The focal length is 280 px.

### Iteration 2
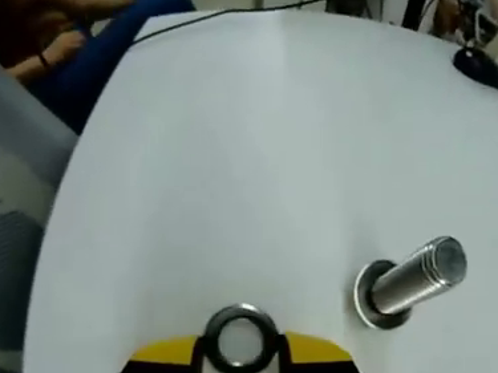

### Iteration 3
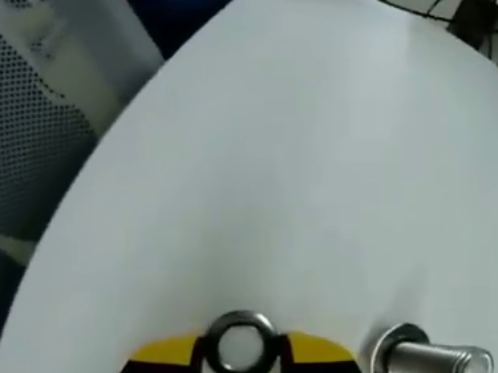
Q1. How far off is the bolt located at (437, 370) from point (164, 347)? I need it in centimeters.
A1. The distance is about 9.9 cm.

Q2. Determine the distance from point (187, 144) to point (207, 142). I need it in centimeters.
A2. Close to 1.2 cm.

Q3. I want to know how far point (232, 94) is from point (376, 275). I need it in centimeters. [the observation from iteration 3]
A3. 14.1 cm

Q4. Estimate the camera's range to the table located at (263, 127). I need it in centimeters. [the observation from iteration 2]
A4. Close to 20.2 cm.

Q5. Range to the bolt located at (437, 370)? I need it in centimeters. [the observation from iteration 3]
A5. Roughly 6.6 cm.

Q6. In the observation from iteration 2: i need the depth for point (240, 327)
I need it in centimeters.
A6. The camera is 12.7 cm from point (240, 327).

